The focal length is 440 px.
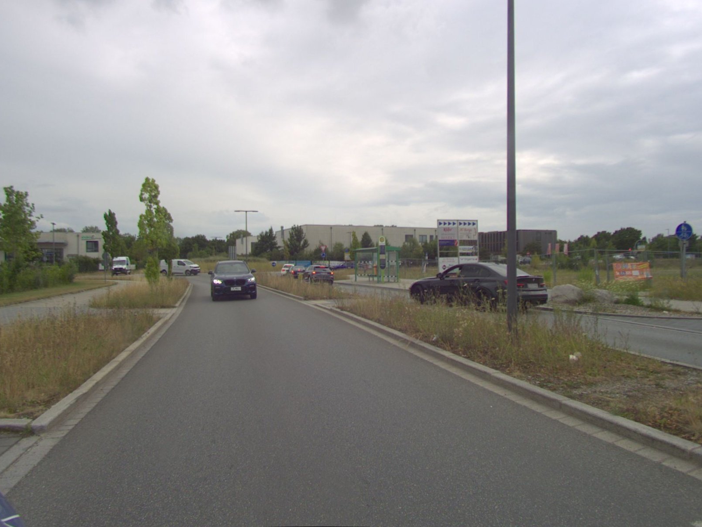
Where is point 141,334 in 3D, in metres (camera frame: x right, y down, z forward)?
(-4.39, 1.45, 8.90)

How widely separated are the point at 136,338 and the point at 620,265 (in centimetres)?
2206

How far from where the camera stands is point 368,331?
9177mm

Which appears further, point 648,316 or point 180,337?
point 648,316

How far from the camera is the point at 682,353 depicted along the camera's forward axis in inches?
278

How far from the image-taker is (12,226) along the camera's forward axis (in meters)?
25.6

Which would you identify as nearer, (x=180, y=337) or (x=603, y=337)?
(x=603, y=337)

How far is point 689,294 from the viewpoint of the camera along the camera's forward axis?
15.9 metres

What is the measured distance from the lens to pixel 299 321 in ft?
36.1

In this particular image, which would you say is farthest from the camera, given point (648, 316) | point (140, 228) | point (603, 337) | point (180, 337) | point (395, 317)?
point (140, 228)

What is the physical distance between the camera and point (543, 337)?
6.61m

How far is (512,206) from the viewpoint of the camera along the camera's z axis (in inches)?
270

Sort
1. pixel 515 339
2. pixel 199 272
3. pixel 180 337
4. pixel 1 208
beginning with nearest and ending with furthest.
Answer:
pixel 515 339
pixel 180 337
pixel 1 208
pixel 199 272

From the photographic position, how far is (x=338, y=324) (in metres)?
10.3

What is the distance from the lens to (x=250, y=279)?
1864 centimetres

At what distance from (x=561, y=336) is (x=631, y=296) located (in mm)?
9382

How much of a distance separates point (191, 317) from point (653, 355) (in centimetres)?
1109

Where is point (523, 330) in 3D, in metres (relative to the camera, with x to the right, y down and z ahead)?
(2.56, 0.96, 6.73)

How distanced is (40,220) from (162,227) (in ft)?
58.2

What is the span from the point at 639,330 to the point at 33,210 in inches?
1527

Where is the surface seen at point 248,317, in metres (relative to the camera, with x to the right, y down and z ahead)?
(-2.88, 1.48, 12.10)

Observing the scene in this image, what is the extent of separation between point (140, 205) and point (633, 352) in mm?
22584
